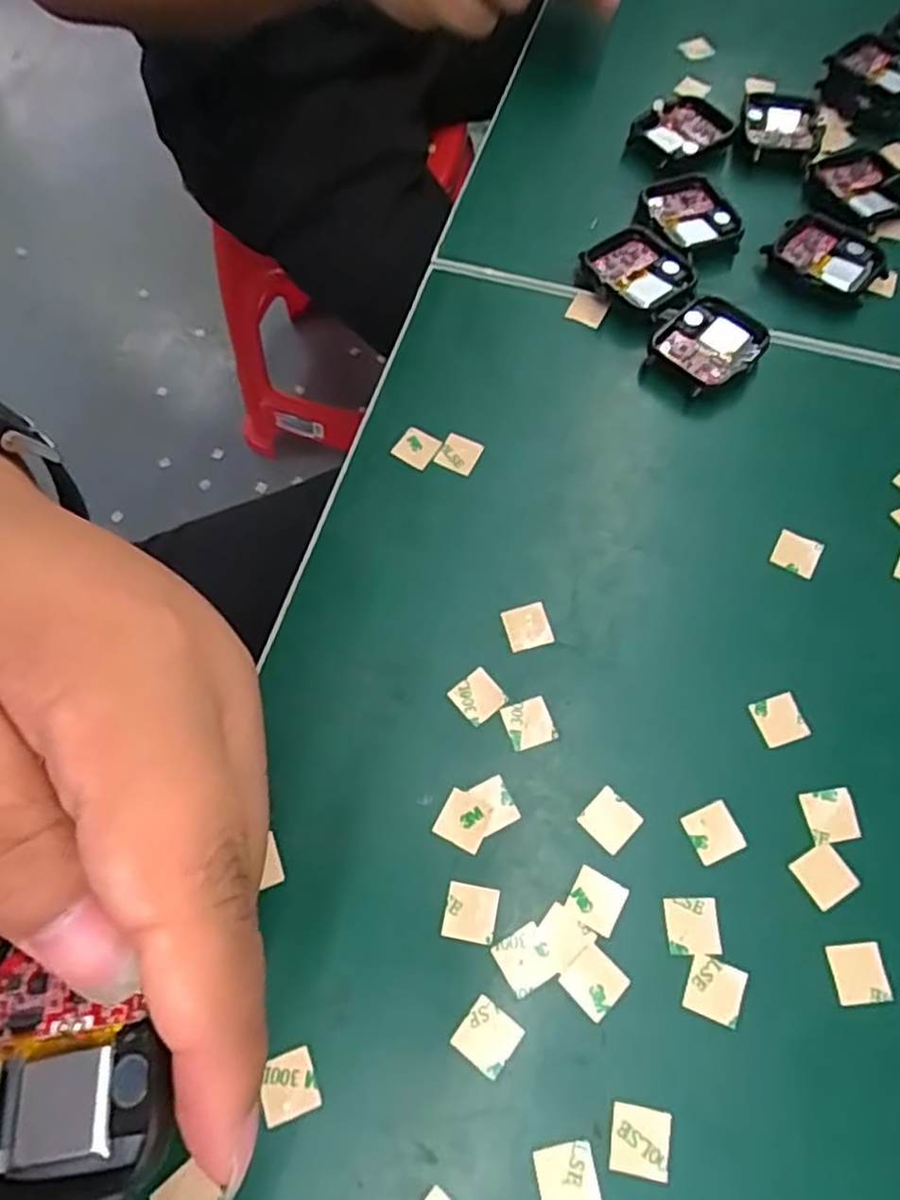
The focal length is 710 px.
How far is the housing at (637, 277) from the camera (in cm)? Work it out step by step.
Edge pixels: (590, 248), (691, 298)
Actual span ≈ 4.9 cm
Span in pixels = sqrt((691 - 590)^2 + (298 - 248)^2) = 113 px
Distance from the camera = focal length * actual span / span in pixels = 710 * 4.9 / 113 = 30.8 cm
